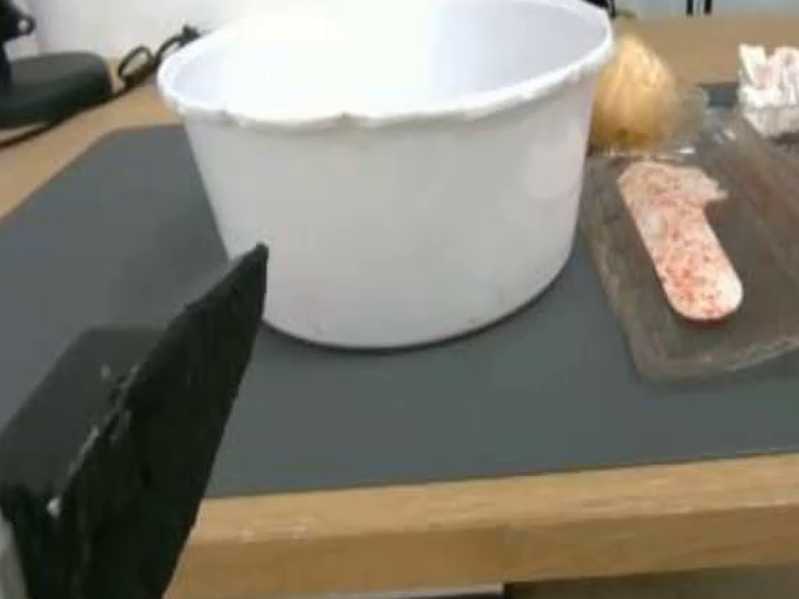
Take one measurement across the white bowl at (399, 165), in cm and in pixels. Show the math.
True size ≈ 18.3 cm
Opposite edges: (210, 203), (588, 128)
Size in pixels = √((588 - 210)² + (203 - 128)²) = 385 px
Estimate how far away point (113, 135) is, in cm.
60.4
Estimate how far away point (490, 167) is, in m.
0.296
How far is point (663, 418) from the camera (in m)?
0.280
